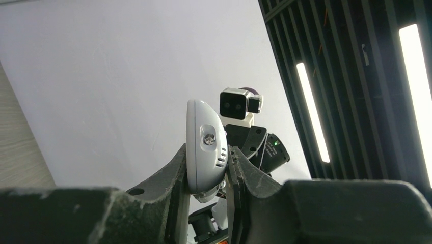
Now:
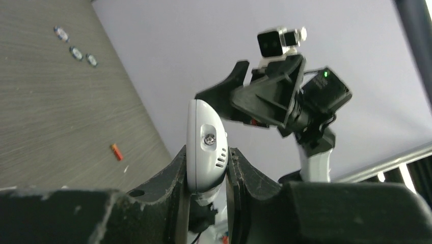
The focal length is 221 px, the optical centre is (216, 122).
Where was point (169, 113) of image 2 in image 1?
[70, 151]
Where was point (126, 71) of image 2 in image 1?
[16, 97]
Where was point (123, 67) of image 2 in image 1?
[12, 92]
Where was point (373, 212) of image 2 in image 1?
on the gripper
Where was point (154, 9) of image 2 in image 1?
[68, 37]
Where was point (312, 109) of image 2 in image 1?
hidden
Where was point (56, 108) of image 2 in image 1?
out of view
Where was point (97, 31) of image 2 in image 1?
out of view
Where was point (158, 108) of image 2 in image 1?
[56, 144]
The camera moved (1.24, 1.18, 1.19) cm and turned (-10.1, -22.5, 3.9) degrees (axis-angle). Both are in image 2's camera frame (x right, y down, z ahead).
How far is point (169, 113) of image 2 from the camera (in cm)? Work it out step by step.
Same point in image 1: (70, 151)
Lens distortion: small
Without the rotation = (70, 151) rotated by (10.1, 22.5, -3.9) degrees = (175, 116)
Shift in x = 175 - 169 = 6 px, too small to triangulate
Estimated depth ≈ 83.7 cm
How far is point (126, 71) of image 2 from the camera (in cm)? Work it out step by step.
Same point in image 1: (16, 97)
Lens distortion: small
Without the rotation = (16, 97) rotated by (10.1, 22.5, -3.9) degrees = (132, 75)
Shift in x = 132 - 126 = 6 px, too small to triangulate
Estimated depth ≈ 78.9 cm
